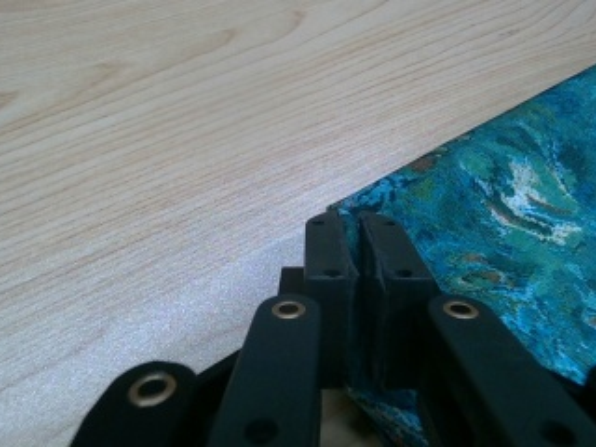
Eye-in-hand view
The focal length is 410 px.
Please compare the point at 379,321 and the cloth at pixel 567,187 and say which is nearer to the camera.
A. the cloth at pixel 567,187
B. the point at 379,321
B
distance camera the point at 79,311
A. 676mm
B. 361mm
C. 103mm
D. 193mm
C
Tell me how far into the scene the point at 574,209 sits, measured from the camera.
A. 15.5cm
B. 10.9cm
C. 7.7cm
B
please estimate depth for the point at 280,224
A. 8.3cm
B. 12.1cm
B
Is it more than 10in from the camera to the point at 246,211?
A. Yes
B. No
B
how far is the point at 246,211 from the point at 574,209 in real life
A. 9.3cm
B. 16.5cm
A
